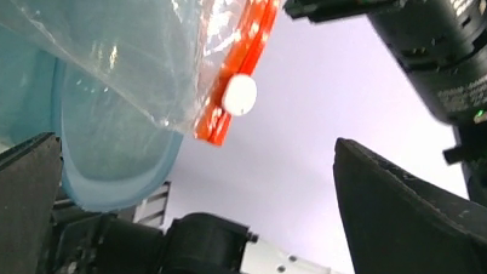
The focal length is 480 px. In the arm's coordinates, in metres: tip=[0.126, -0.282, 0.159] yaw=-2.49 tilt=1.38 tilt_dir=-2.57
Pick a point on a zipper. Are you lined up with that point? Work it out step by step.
Zipper: pixel (256, 1)
Spot straight below the gripper: left of the picture
Gap right in the picture ≈ 0.058 m
Gap up in the picture ≈ 0.009 m
Picture right, in the arm's axes = (cos(yaw), sin(yaw)) = (cos(-2.49), sin(-2.49)) = (-0.795, -0.606)
Picture up, in the arm's axes = (-sin(yaw), cos(yaw)) = (0.606, -0.795)
Move = gap right × picture right + gap up × picture up = 0.058 × (-0.795, -0.606) + 0.009 × (0.606, -0.795) = (-0.041, -0.042) m
Goal = tip + move = (0.126, -0.282) + (-0.041, -0.042) = (0.085, -0.324) m
Distance to move = √((-0.041)² + (-0.042)²) = 0.059 m
Lined up (within 0.02 m)? 0.059 ≥ 0.02, so no
